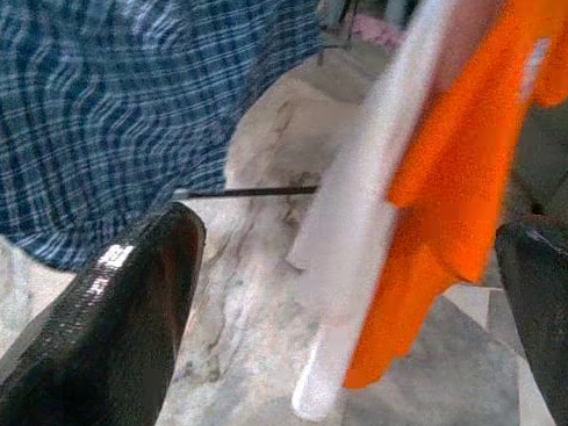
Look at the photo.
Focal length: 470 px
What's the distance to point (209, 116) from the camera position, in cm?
47.9 centimetres.
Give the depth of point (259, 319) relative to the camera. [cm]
89.8 centimetres.
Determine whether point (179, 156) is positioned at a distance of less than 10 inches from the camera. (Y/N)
N.
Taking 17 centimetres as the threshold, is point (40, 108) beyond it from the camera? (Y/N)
Y.
